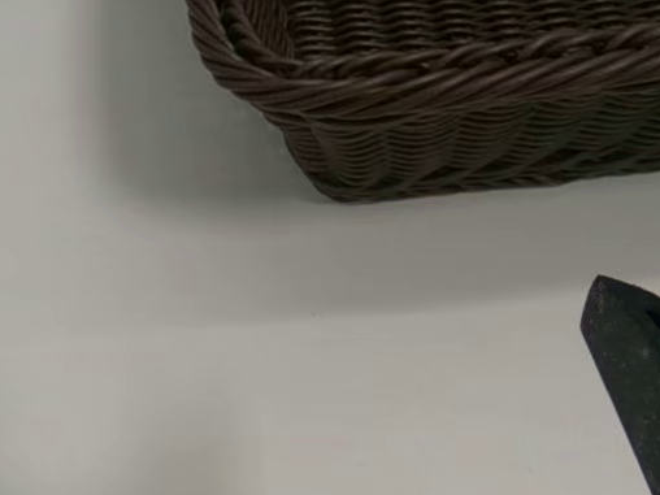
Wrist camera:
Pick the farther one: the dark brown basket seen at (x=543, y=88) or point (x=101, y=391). Point (x=101, y=391)
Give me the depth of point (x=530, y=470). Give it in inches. About 10.9 inches
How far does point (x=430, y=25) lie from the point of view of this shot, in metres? About 0.376 metres
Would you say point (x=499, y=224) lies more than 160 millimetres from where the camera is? Yes
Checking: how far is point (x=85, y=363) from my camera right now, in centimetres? About 29.7 centimetres
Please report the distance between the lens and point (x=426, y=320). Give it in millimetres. About 307 millimetres
